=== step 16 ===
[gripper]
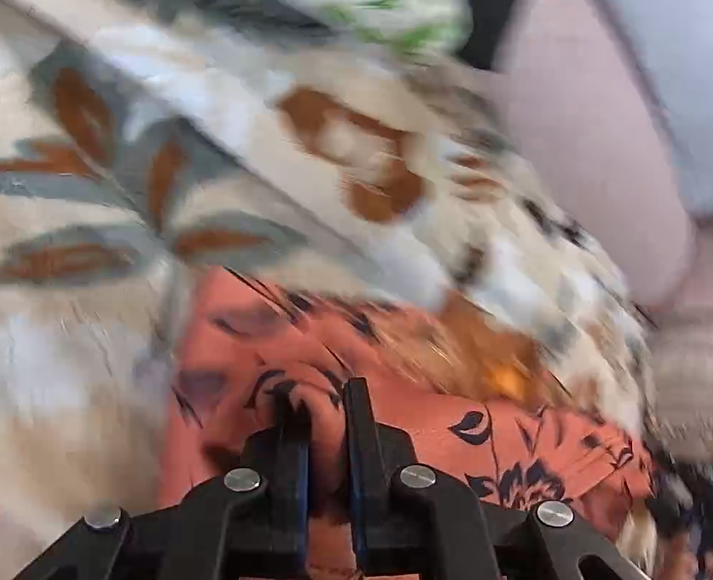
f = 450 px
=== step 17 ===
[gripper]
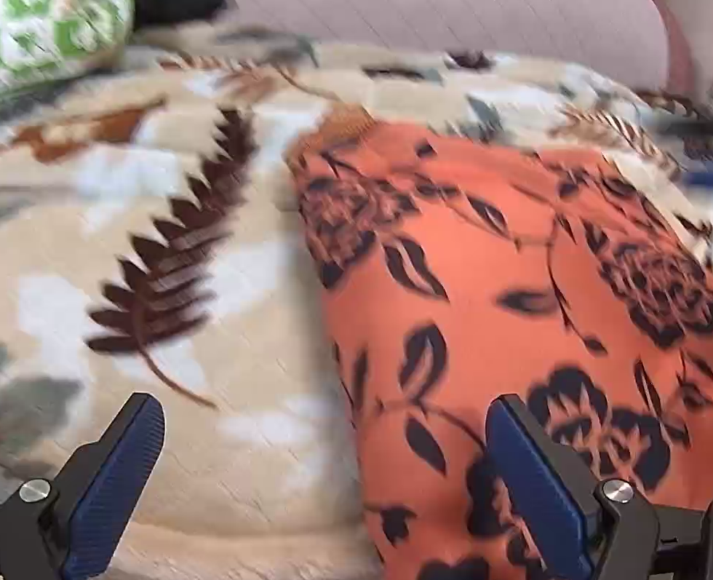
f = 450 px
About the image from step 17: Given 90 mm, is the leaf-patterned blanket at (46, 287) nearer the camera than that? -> Nope.
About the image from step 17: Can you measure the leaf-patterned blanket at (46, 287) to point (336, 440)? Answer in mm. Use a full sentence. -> The segment joining the leaf-patterned blanket at (46, 287) and point (336, 440) has a length of 185 mm.
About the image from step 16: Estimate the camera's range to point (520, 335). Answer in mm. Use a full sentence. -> The distance from the camera to point (520, 335) comes out to 418 mm.
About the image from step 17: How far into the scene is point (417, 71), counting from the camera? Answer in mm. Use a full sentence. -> Point (417, 71) sits 455 mm from the camera.
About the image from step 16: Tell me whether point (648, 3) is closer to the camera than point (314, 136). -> Nope.
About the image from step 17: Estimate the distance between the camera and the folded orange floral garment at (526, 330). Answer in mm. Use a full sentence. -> The range from the camera to the folded orange floral garment at (526, 330) is 168 mm.
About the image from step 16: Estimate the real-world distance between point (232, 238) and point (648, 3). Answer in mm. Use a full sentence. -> The actual distance between point (232, 238) and point (648, 3) is close to 635 mm.
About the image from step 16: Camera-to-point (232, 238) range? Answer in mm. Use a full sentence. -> By my estimate, point (232, 238) is 229 mm from the camera.
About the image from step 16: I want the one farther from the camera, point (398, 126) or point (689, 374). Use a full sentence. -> Seen from the camera, of point (398, 126) and point (689, 374) the further one is point (689, 374).
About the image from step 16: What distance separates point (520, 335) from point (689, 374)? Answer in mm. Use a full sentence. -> Between point (520, 335) and point (689, 374), the distance is 678 mm.
